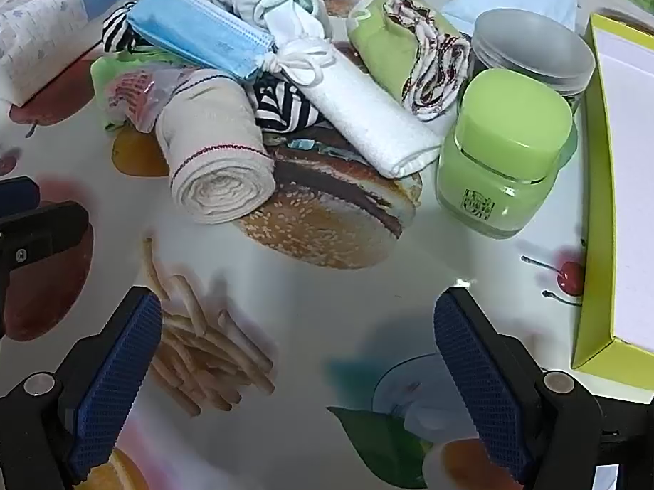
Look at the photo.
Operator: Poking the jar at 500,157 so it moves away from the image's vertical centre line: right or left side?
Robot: left
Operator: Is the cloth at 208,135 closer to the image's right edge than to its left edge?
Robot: no
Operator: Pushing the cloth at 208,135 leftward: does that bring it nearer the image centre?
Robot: no
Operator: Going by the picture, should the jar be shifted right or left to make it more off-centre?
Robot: right
